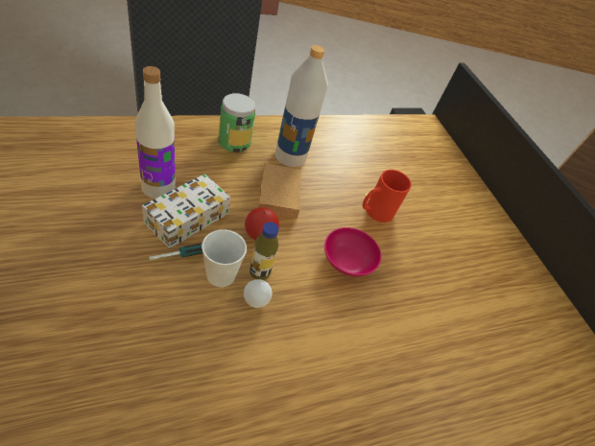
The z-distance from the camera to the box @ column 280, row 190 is 105.5 cm.
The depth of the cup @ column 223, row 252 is 89.4 cm.
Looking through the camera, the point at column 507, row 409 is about 83.7 cm away.
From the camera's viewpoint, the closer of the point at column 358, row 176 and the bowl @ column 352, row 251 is the bowl @ column 352, row 251.
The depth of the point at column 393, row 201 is 104.6 cm.
